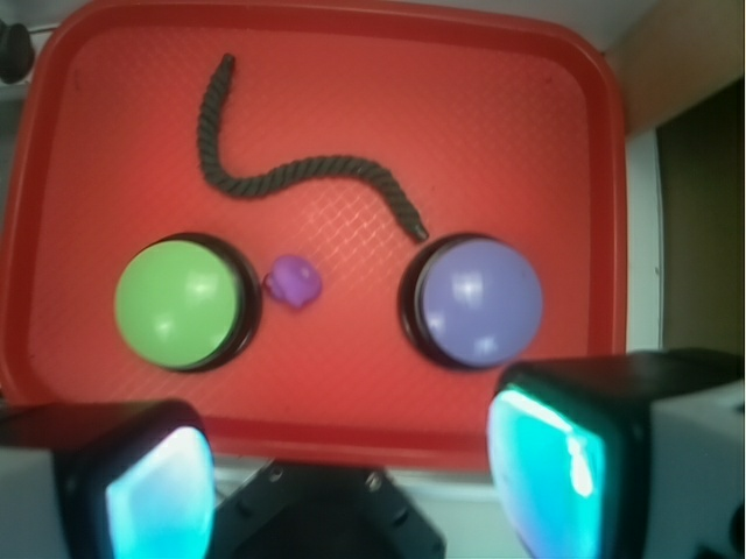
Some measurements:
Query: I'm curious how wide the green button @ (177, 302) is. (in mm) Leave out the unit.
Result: 70
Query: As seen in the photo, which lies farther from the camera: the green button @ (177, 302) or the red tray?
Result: red tray
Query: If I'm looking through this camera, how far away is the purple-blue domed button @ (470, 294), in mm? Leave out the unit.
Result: 217
